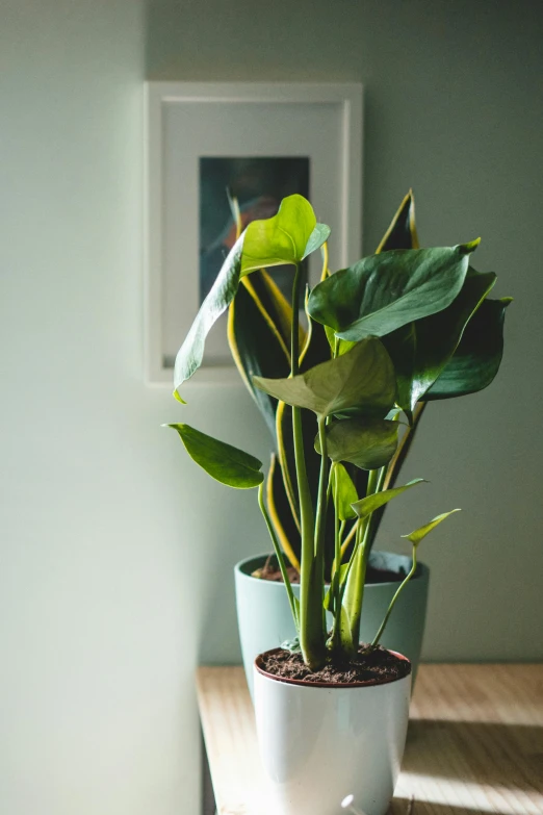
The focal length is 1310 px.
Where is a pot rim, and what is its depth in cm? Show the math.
Position in the image: (278, 583)
Edge pixels: (234, 568), (428, 572)
Apparent span = sqrt((428 - 234)^2 + (572 - 568)^2) = 194 px
Physical span: about 19.4 cm
Depth = focal length * physical span / apparent span = 1310 * 19.4 / 194 = 131.0 cm
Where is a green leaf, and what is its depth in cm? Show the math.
Position in the image: (389, 290)
Edge pixels: (312, 315), (476, 245)
Apparent span = sqrt((476 - 312)^2 + (315 - 245)^2) = 178 px
Physical span: about 14.3 cm
Depth = focal length * physical span / apparent span = 1310 * 14.3 / 178 = 105.2 cm
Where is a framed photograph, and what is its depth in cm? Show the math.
Position in the image: (249, 172)
Edge pixels: (147, 380), (307, 84)
Apparent span = sqrt((307 - 147)^2 + (380 - 84)^2) = 336 px
Physical span: about 37.4 cm
Depth = focal length * physical span / apparent span = 1310 * 37.4 / 336 = 145.8 cm
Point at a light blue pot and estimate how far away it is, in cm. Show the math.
Position in the image: (378, 597)
Edge pixels: (238, 612), (425, 608)
Apparent span = sqrt((425 - 238)^2 + (612 - 608)^2) = 187 px
Physical span: about 18.4 cm
Depth = focal length * physical span / apparent span = 1310 * 18.4 / 187 = 128.9 cm
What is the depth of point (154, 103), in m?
1.435
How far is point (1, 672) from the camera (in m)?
1.477
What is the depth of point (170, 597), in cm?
149.3
